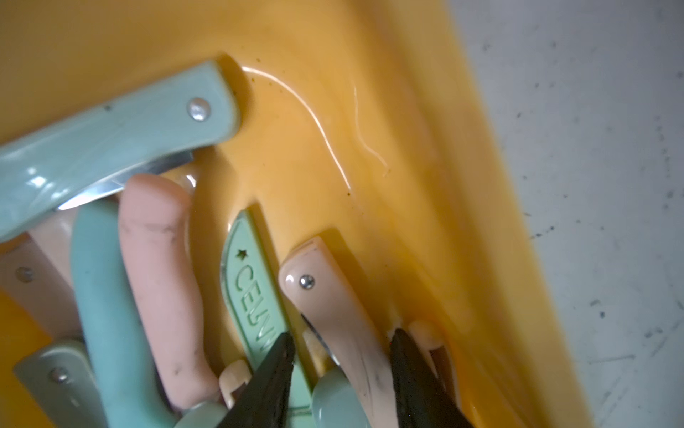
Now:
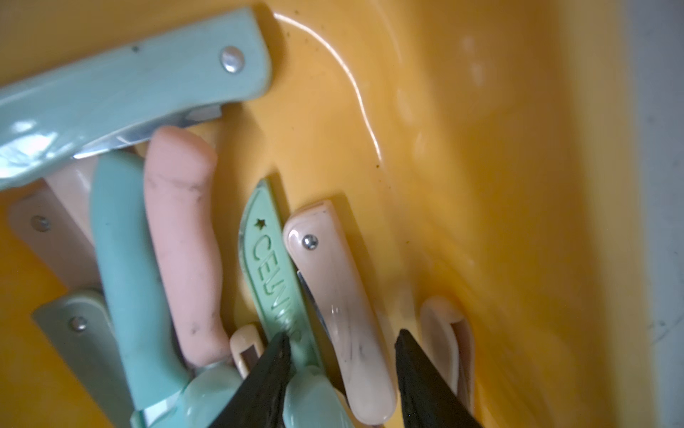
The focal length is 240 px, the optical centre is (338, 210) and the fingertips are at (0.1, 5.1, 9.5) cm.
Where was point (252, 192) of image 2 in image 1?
[232, 224]
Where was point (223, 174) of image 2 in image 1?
[200, 211]
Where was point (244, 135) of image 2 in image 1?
[217, 174]
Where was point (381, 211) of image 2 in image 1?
[357, 235]
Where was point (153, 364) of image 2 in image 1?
[136, 410]
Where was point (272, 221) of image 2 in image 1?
[253, 251]
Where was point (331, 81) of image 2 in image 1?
[296, 118]
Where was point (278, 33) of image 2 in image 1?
[243, 80]
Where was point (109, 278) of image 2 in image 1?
[90, 325]
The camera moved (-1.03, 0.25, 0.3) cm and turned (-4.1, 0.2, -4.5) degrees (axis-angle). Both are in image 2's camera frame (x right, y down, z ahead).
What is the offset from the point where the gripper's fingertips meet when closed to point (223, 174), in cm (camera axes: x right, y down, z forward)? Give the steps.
Same point in image 1: (200, 211)
Lens distortion: small
Corrected for the turn = (200, 211) rotated by (4.1, -0.2, 4.5) degrees = (199, 183)
Shift in x = 199 - 223 = -24 px
Pixels from centre = 199 - 338 = -139 px
Depth = (focal length * move right - pixels from centre * move ahead) / shift = (240 * (-1.03) - (-139) * 0.3) / (-24) = (-247.2 - (-41.7)) / (-24) = -205.5 / (-24) = 8.6 cm
Right of the camera = (x - centre x) * depth / focal length = (223 - 338) * 8.6 / 240 = -4.1 cm
Down from the camera = (y - centre y) * depth / focal length = (174 - 210) * 8.6 / 240 = -1.3 cm
From the fingertips = (right, down, depth) - fingertips = (-4.1, -1.3, 8.6) - (0.1, 5.1, 9.5) = (-4.2, -6.4, -0.9) cm
Between the fingers? no
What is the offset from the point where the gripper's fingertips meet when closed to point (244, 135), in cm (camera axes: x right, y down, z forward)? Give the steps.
Same point in image 1: (217, 174)
Lens distortion: small
Corrected for the turn = (217, 174) rotated by (4.1, -0.2, 4.5) degrees = (218, 147)
Shift in x = 218 - 244 = -26 px
Pixels from centre = 218 - 338 = -120 px
Depth = (focal length * move right - pixels from centre * move ahead) / shift = (240 * (-1.03) - (-120) * 0.3) / (-26) = (-247.2 - (-36)) / (-26) = -211.2 / (-26) = 8.1 cm
Right of the camera = (x - centre x) * depth / focal length = (244 - 338) * 8.1 / 240 = -3.2 cm
Down from the camera = (y - centre y) * depth / focal length = (135 - 210) * 8.1 / 240 = -2.5 cm
From the fingertips = (right, down, depth) - fingertips = (-3.2, -2.5, 8.1) - (0.1, 5.1, 9.5) = (-3.3, -7.6, -1.4) cm
Between the fingers? no
